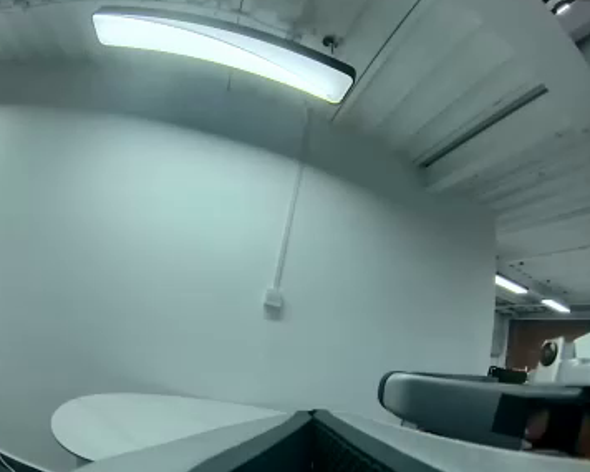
The distance from the camera to point (504, 113) comes out to 1.26 meters.
Of point (194, 136) and point (377, 166), the lower depth value goes to point (194, 136).
The depth gap between point (232, 272) and the farther point (512, 159) is 0.20 meters.
